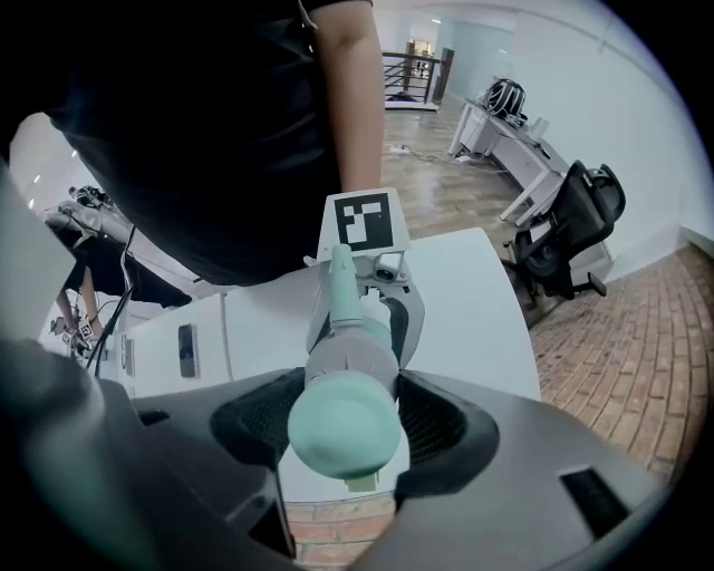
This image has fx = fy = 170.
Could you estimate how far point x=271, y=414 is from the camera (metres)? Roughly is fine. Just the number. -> 0.07
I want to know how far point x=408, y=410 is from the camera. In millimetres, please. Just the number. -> 91
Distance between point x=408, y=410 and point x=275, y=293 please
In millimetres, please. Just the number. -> 388
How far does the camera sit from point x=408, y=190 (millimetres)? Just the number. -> 1486
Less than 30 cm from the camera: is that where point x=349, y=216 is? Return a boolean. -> True
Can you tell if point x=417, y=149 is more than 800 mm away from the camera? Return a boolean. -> True
